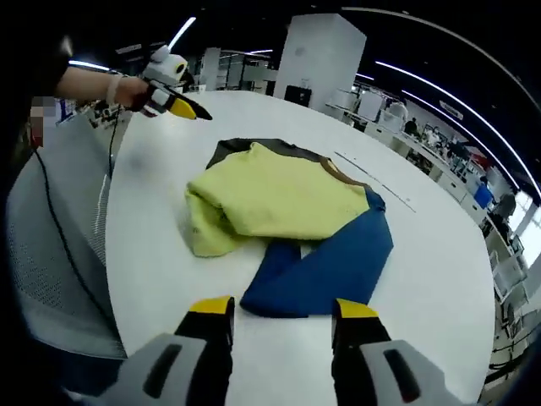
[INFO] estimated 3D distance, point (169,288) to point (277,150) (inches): 14
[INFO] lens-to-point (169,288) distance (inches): 5
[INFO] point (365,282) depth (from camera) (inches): 7
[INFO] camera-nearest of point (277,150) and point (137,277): point (137,277)
